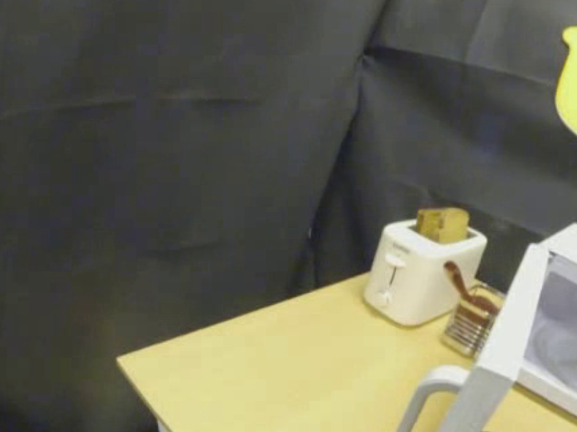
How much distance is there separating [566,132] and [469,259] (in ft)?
1.496

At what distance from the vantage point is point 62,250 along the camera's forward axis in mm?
792

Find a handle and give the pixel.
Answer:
(400, 425)

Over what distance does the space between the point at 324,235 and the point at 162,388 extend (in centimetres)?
86.5

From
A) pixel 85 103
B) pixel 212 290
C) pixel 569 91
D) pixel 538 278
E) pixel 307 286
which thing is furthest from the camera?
pixel 307 286

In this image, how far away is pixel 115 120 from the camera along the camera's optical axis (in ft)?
2.559

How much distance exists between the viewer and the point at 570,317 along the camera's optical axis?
614mm

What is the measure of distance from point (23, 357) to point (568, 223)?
1298mm

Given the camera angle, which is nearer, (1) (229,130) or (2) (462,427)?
(2) (462,427)

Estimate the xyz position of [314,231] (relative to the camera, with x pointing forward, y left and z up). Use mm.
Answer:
(1320, -78, -53)

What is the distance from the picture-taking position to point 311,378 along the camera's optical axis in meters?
0.562

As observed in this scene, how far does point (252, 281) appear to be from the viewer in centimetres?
115.5

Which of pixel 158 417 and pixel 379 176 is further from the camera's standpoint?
pixel 379 176

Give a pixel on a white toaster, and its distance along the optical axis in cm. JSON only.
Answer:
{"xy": [427, 270], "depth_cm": 68.6}

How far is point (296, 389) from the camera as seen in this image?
1.761ft

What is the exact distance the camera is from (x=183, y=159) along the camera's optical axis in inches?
35.68

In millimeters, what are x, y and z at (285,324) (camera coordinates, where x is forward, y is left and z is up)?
(686, 8, -200)

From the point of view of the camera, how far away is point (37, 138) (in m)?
0.687

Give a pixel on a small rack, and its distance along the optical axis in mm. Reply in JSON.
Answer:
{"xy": [473, 320], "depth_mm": 659}

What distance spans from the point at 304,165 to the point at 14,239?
730 mm
